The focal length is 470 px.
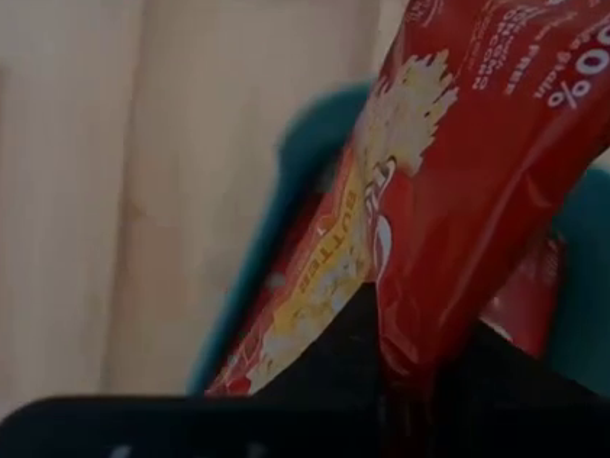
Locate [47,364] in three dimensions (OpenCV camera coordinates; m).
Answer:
(-0.154, 0.082, 0.301)

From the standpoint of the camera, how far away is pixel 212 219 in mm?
294

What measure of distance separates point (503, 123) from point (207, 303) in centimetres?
25.9

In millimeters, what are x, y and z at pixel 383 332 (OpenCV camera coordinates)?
(12, 16, 73)

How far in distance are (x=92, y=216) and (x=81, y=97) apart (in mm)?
70

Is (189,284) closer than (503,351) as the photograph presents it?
No

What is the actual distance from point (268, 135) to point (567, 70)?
242 millimetres

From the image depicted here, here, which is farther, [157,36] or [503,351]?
[157,36]

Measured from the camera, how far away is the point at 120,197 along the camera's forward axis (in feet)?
0.961

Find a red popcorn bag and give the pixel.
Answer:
(500,150)

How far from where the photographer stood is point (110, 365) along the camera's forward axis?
30.2 centimetres

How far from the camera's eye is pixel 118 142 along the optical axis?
0.290 metres

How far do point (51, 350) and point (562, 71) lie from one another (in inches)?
12.59

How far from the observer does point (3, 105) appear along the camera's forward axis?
0.947 ft

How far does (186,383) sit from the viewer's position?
303 mm

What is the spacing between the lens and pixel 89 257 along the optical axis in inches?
11.66

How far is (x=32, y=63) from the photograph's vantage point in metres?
0.286
